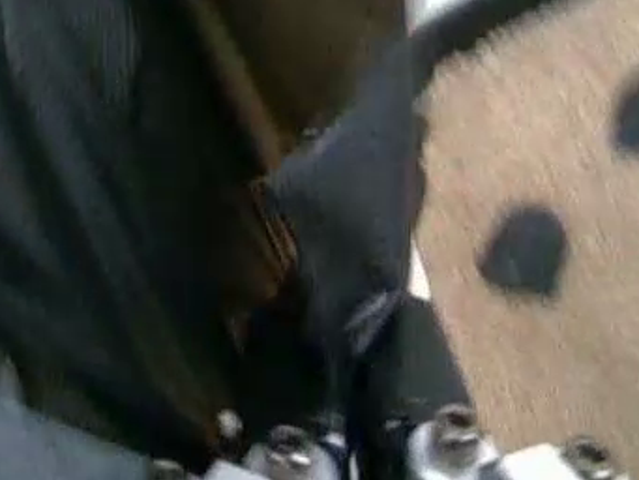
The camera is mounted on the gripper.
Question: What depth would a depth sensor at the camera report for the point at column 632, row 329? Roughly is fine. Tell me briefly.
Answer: That's 17 in.

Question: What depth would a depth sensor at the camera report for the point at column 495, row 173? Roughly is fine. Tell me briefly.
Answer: That's 21 in.

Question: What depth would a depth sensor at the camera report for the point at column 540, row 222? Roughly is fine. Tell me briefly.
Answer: That's 20 in.

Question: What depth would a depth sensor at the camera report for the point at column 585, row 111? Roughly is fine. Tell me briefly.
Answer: That's 20 in.

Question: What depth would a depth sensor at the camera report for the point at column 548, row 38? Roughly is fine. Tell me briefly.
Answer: That's 22 in.

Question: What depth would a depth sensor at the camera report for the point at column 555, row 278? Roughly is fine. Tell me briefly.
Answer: That's 19 in.

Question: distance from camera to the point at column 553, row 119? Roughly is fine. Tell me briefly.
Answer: 21 in.

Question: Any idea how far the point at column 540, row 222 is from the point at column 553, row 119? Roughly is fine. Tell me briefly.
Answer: Roughly 3 in.

